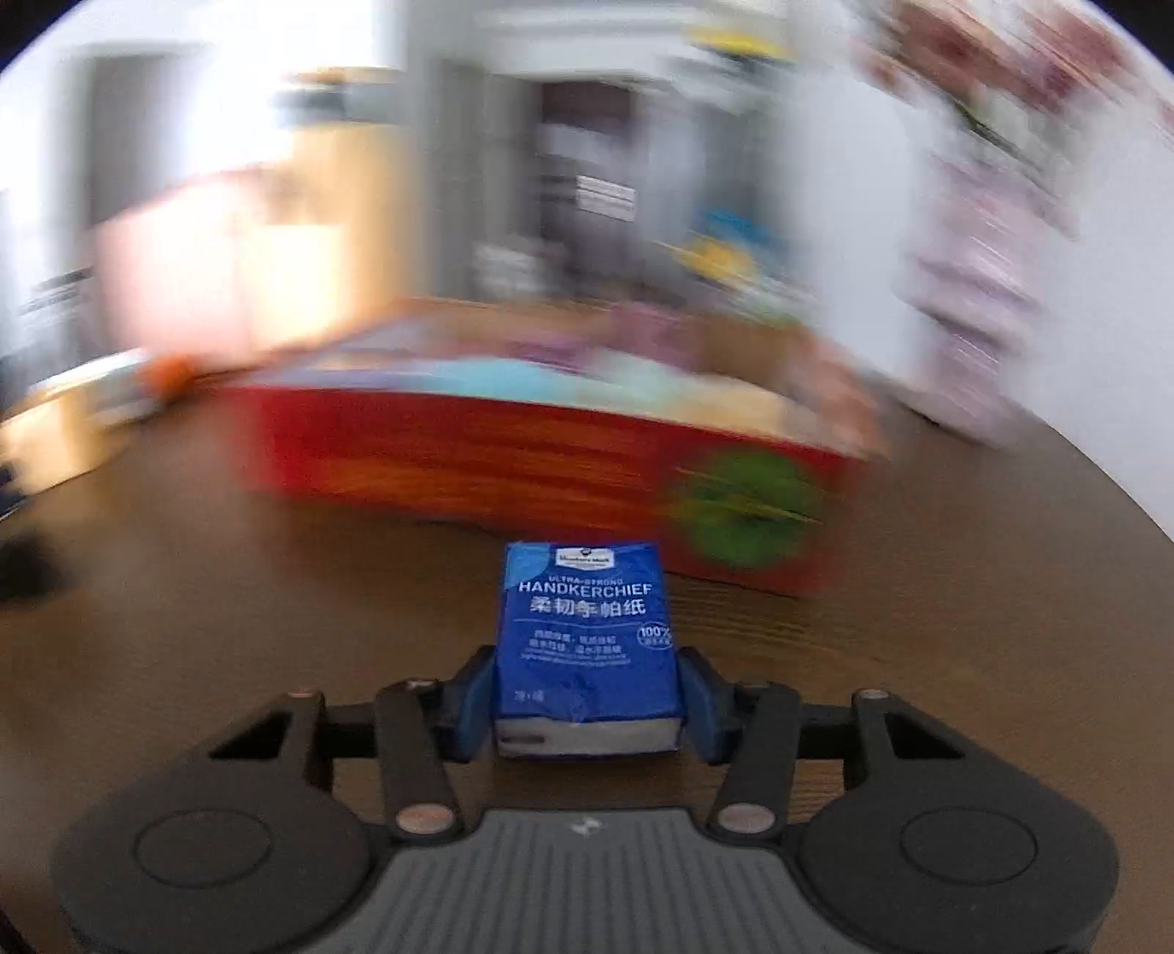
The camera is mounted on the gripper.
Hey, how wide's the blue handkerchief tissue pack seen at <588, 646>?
4.4 cm.

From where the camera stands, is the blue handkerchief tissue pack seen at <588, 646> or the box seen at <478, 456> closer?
The blue handkerchief tissue pack.

